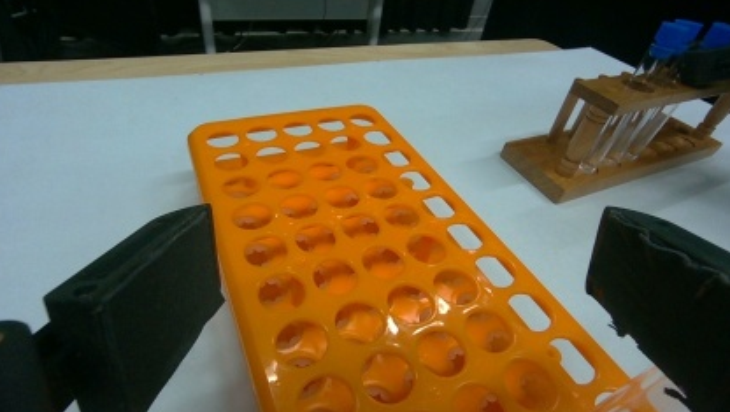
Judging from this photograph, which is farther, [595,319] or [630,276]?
[595,319]

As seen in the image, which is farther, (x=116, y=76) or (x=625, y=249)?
(x=116, y=76)

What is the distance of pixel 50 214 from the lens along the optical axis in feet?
0.730

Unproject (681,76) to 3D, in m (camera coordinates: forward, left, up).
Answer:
(0.279, -0.235, 0.096)

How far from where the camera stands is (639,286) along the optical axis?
7.4 cm

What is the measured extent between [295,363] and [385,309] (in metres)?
0.038

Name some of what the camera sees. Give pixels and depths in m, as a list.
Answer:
- orange tube rack (346,258): 0.164 m

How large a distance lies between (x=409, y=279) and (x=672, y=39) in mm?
245

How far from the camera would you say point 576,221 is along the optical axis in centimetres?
28.1

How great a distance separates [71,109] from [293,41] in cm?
196.3

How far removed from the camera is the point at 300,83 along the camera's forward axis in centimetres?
38.8

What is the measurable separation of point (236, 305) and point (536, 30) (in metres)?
1.496

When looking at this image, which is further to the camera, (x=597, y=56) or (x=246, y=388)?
(x=597, y=56)

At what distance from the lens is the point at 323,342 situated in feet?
0.447

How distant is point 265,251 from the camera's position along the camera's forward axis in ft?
0.539

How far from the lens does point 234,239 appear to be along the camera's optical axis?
0.164m

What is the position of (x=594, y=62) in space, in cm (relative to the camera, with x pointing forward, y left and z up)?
(56.9, -34.5, 21.7)

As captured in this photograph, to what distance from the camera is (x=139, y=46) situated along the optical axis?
1.501 m
